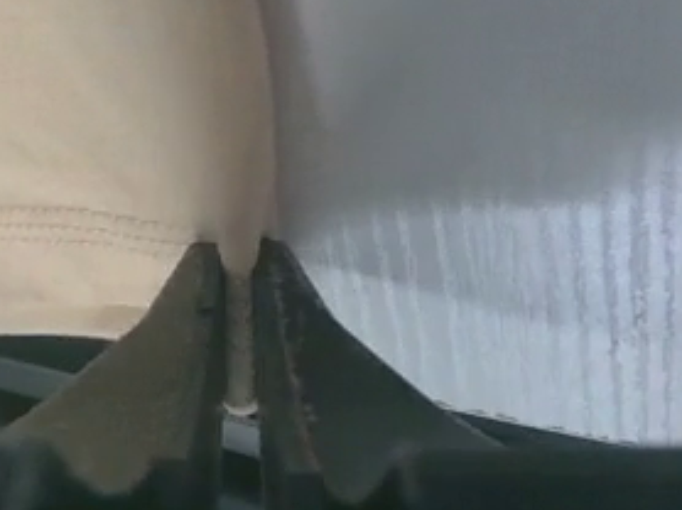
How far back from the lens is the point at 307,376 (mm)? Roughly is fine.
92mm.

distance camera the point at 533,261
Report lengths in mm. Roughly is fine.
139mm.

How far is it from the point at 406,15 over to the point at 533,261 (mm)? Roughly is fine.
41mm.

I'd like to know the distance between the point at 352,246 and the point at 11,38. Report lengths in mm. Roughly is fine.
62mm.

between the point at 406,15 and the point at 11,38 which is further from camera
The point at 11,38.

Checking: how far is the point at 656,297 from the point at 28,339 (mm)? Roughly is fine.
141mm.

For this image, determine the depth of the point at 352,246. Report lengths in mm. Roughly is fine.
150mm.

